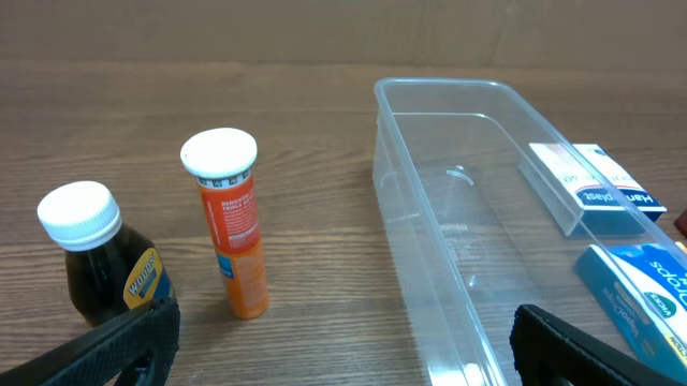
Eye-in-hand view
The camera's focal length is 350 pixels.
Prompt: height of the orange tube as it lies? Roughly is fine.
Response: 14 cm

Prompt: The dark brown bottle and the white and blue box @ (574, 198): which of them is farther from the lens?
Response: the white and blue box

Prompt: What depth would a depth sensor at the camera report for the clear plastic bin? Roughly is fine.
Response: 32 cm

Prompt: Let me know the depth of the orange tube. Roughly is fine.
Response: 15 cm

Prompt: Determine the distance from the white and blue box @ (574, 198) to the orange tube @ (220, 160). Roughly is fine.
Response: 24 cm

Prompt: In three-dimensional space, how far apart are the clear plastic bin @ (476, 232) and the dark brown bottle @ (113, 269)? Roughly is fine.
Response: 28 cm

